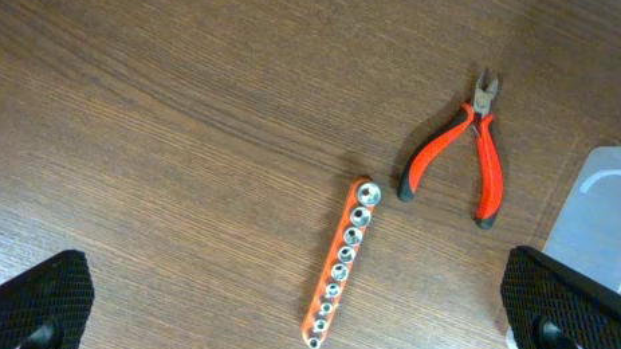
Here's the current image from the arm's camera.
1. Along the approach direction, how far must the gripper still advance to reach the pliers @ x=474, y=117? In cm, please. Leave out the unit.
21.2
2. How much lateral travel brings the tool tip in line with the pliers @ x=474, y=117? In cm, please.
right: 12.5
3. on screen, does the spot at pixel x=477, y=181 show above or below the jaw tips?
above
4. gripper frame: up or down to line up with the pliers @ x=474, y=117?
down
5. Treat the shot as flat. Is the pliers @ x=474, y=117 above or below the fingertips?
above
